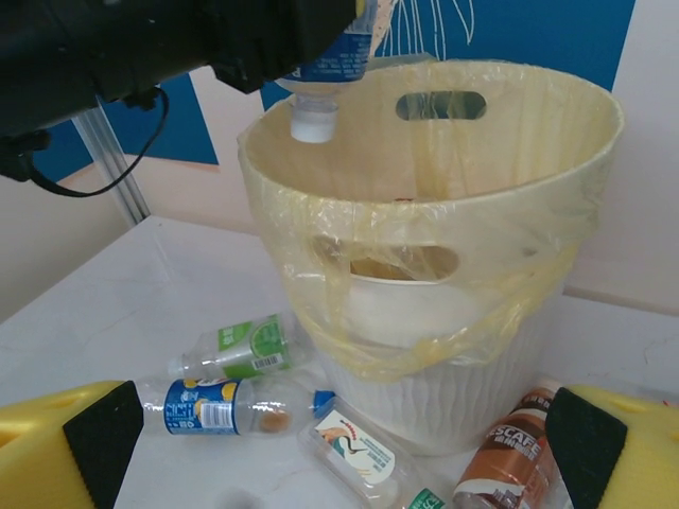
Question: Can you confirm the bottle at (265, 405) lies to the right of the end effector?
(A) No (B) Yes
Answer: (A)

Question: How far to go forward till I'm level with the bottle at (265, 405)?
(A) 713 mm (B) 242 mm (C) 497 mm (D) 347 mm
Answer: (B)

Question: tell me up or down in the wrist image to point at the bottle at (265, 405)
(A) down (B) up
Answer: (A)

